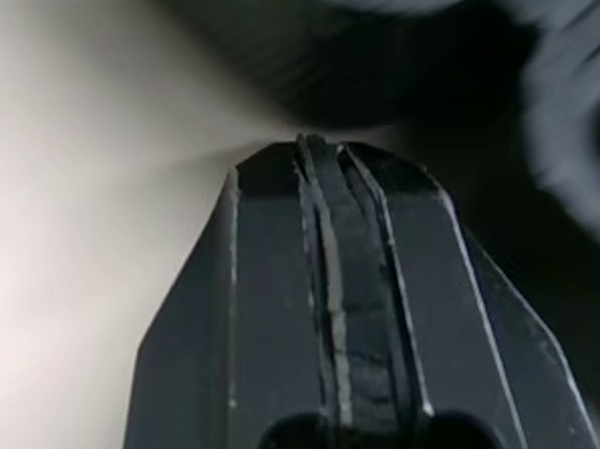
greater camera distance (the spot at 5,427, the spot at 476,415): The spot at 5,427
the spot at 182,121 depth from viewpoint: 10.5 centimeters
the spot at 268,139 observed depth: 10.5 centimeters
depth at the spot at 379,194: 7.4 centimeters
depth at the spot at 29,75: 10.5 centimeters
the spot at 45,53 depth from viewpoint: 10.7 centimeters
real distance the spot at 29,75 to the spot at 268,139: 3.3 centimeters
